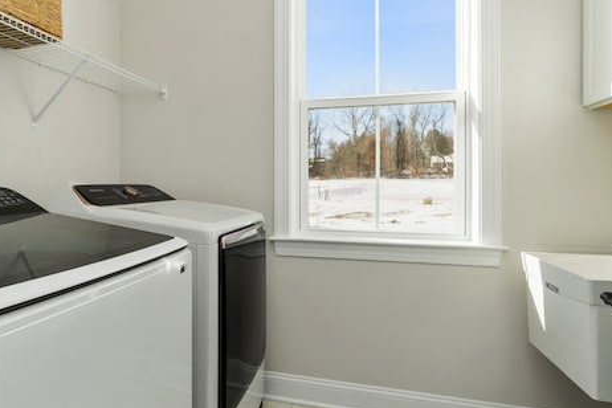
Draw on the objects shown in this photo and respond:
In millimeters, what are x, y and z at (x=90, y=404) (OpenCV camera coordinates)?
(-386, 359, 660)

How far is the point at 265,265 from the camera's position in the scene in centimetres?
196

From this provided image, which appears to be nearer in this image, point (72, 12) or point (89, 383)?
point (89, 383)

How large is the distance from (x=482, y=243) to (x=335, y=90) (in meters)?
1.08

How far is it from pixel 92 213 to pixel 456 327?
1.72 meters

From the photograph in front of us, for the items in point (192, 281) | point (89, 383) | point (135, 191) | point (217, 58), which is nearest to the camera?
point (89, 383)

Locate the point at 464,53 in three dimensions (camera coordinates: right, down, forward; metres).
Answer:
(0.79, -0.76, 2.07)

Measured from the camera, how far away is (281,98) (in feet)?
6.74

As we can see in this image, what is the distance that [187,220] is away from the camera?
1.33m

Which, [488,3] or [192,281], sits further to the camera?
[488,3]

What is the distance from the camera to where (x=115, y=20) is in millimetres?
2176

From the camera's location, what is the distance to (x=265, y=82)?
2083 mm

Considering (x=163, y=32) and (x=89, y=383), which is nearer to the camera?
(x=89, y=383)

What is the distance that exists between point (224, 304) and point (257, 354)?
1.73 ft

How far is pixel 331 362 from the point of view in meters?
2.09

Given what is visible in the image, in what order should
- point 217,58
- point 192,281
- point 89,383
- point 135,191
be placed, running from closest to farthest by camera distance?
point 89,383, point 192,281, point 135,191, point 217,58

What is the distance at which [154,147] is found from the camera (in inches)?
87.2

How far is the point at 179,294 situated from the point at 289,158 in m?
1.18

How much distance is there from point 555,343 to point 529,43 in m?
1.30

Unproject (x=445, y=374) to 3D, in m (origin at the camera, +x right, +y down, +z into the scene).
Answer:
(0.66, 0.83, 2.00)

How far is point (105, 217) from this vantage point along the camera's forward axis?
4.21 ft

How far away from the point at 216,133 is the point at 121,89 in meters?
0.68

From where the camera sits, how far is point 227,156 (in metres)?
2.13
